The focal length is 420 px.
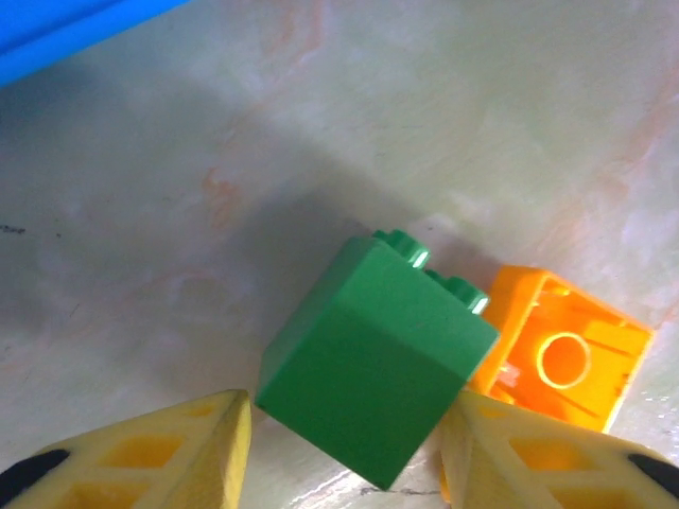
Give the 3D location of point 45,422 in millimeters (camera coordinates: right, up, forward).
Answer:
(-72, -41, 101)

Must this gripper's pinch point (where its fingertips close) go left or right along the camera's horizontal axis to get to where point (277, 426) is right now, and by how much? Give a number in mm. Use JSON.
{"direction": "left", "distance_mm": 17}

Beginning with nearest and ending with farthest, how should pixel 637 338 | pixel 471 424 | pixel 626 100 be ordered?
pixel 471 424 → pixel 637 338 → pixel 626 100

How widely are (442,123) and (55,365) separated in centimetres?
11.4

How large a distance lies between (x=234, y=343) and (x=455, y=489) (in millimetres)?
60

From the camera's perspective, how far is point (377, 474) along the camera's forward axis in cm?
8.0

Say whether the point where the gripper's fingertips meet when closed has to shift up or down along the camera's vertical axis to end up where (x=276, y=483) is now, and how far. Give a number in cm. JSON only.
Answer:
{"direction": "down", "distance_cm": 3.0}

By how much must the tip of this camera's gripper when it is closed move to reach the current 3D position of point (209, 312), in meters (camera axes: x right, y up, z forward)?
(-0.034, 0.015, 0.009)

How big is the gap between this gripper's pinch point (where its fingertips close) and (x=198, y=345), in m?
0.038

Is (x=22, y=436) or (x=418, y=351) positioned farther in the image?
(x=22, y=436)

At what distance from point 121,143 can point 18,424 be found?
0.072 metres

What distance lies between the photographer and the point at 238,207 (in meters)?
0.104

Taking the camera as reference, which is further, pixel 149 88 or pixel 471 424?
pixel 149 88

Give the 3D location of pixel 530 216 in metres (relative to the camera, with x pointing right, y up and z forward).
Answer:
(0.053, 0.010, 0.114)

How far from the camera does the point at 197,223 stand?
0.103 m

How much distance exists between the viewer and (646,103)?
0.382ft

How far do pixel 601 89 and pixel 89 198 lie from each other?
0.137 metres

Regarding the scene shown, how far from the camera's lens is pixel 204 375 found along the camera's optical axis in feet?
0.344

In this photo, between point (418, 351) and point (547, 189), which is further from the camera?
point (547, 189)

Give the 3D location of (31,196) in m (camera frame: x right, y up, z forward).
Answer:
(-0.073, 0.014, 0.098)

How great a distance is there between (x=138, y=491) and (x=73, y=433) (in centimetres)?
5.9

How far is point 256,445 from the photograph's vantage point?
0.353ft

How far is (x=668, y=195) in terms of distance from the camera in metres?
0.119

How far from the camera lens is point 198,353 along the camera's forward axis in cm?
10.4

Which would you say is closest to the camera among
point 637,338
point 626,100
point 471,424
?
point 471,424

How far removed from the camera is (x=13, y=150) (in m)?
0.097

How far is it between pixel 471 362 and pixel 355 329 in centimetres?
2.4
